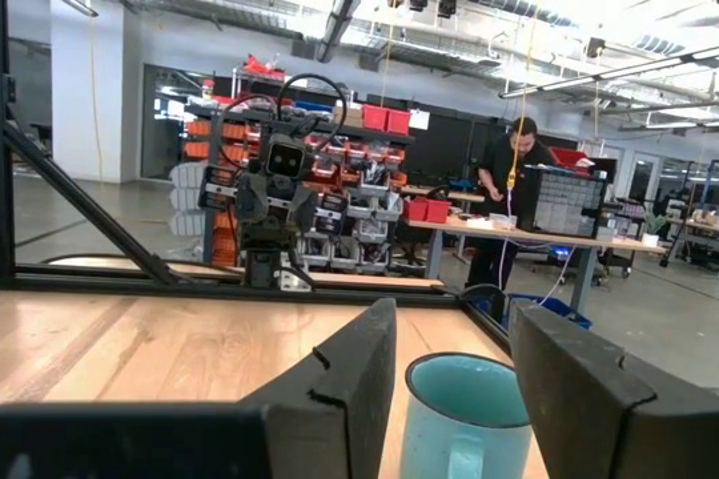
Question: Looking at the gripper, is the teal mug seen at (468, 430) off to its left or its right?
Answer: right

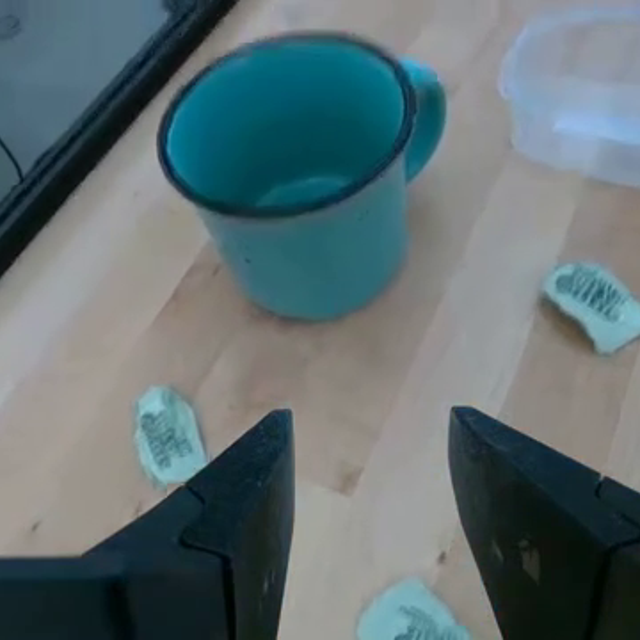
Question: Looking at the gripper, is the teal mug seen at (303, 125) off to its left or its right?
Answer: left

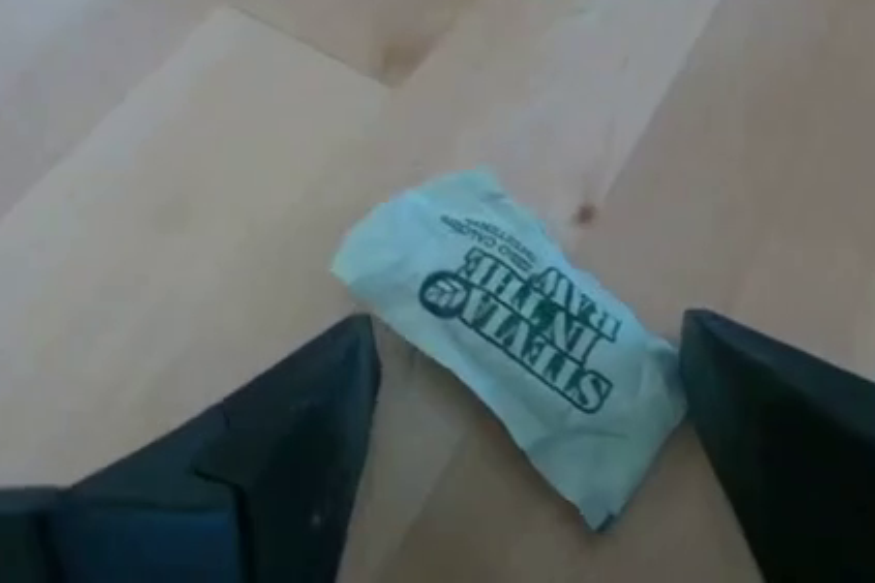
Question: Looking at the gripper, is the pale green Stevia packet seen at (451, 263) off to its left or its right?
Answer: left

